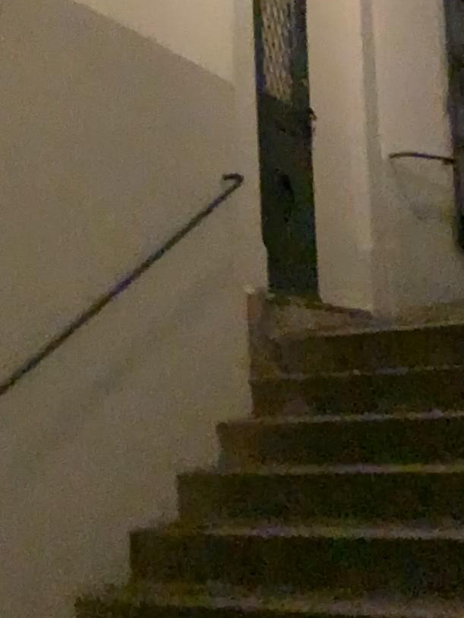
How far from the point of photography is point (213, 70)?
485 centimetres

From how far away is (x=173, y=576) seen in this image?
12.8 ft

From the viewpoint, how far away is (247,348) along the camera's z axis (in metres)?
4.96

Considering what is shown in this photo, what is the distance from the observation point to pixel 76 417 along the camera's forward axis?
12.6ft

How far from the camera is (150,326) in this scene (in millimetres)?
4266

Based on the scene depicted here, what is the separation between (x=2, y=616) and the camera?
11.4 ft

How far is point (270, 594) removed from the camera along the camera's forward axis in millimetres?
3606

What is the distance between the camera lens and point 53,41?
3875 mm

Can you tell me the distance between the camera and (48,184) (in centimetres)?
380
